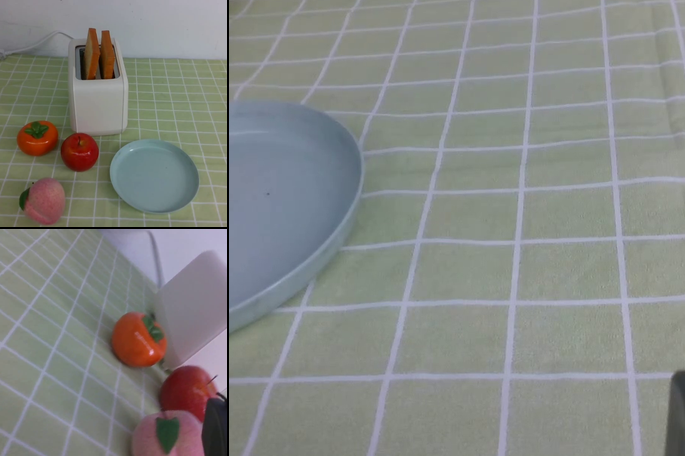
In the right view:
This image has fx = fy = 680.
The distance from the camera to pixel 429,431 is 25.2 centimeters.
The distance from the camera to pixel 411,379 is 27.1 centimeters.
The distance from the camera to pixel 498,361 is 26.9 centimeters.
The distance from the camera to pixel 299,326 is 30.5 centimeters.
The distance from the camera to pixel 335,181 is 38.0 centimeters.
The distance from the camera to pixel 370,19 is 53.6 centimeters.
